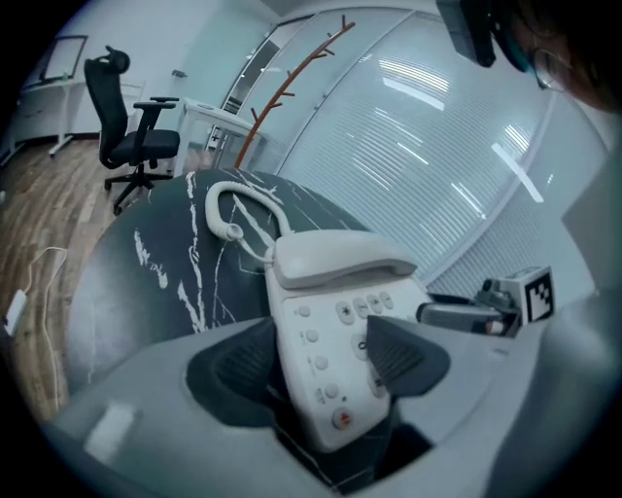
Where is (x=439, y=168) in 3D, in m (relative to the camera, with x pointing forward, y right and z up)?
(0.483, 0.552, 0.348)

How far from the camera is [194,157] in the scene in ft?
4.91

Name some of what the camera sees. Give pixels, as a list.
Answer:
- coiled cord (214,210)
- office chair (135,135)

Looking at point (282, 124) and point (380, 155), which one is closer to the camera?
point (380, 155)

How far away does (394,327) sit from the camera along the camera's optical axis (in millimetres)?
66

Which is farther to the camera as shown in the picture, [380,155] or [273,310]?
[380,155]

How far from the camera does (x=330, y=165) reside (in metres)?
0.75

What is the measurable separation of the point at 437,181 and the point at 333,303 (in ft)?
2.40

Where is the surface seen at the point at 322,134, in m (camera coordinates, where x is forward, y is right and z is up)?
(0.744, 0.047, 0.671)

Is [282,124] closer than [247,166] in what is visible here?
Yes

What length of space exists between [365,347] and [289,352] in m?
0.06

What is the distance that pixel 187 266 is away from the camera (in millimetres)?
94

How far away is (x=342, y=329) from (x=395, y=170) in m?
0.73

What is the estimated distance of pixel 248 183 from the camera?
0.27 meters

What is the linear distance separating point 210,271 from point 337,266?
0.10 meters

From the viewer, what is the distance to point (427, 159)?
503 mm

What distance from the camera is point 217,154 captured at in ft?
4.38

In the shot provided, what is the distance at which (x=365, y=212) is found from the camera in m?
0.69
